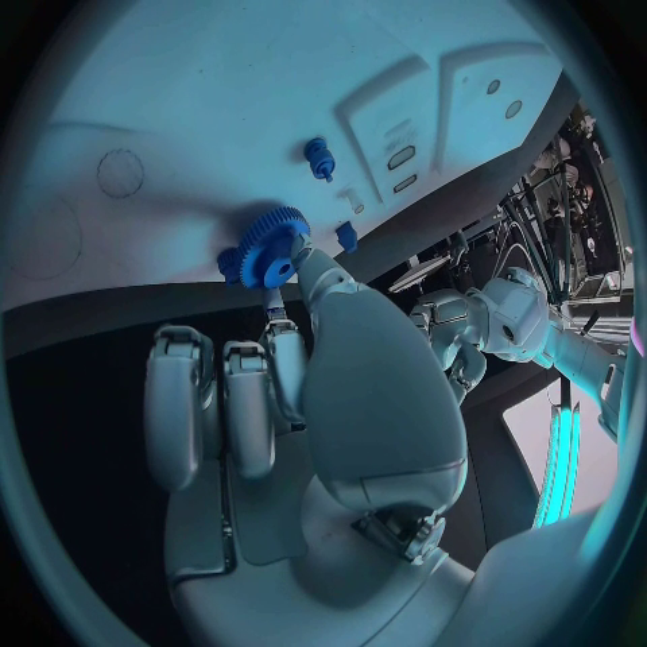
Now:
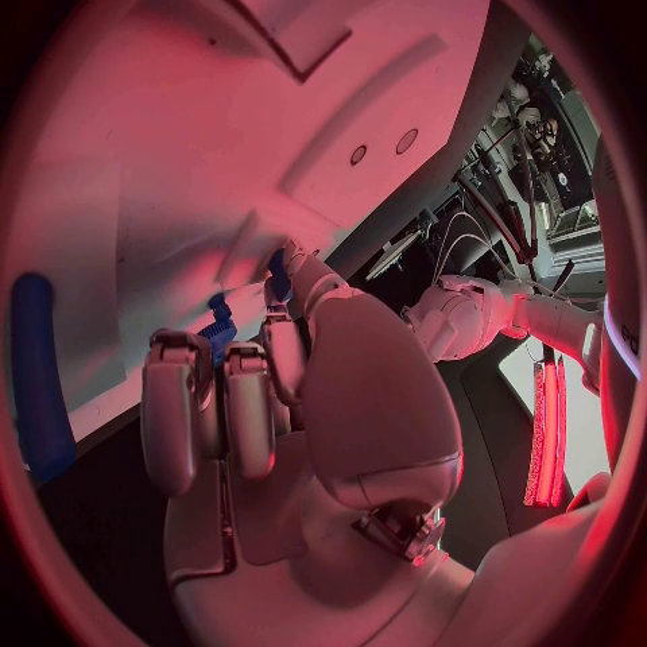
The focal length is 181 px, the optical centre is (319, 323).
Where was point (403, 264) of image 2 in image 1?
[425, 288]
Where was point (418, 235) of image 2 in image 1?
[447, 260]
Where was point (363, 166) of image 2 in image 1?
[487, 104]
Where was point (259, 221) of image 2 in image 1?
[421, 70]
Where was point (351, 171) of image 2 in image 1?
[481, 99]
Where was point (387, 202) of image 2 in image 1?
[460, 183]
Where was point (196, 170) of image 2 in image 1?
out of view
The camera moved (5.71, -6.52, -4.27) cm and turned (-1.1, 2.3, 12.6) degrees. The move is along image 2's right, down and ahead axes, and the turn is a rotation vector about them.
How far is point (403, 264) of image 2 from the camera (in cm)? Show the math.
In image 1: (425, 288)
Lens distortion: too large to triangulate
Estimated depth ≈ 213.3 cm
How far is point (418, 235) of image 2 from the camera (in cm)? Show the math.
In image 1: (447, 260)
Lens distortion: too large to triangulate
Estimated depth ≈ 130.1 cm
